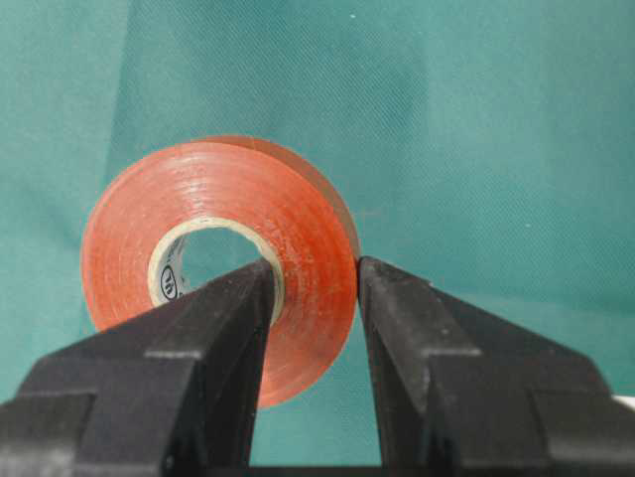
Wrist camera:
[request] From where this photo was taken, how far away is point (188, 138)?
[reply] 9.9 inches
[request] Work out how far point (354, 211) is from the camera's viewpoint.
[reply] 10.2 inches
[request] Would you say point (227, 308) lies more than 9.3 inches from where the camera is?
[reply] no
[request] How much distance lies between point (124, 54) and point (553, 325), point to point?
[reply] 8.0 inches
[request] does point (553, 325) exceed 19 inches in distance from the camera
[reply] no
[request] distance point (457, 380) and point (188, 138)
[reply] 7.6 inches
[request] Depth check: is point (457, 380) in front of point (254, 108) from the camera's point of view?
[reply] yes
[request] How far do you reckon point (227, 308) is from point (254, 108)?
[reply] 6.6 inches
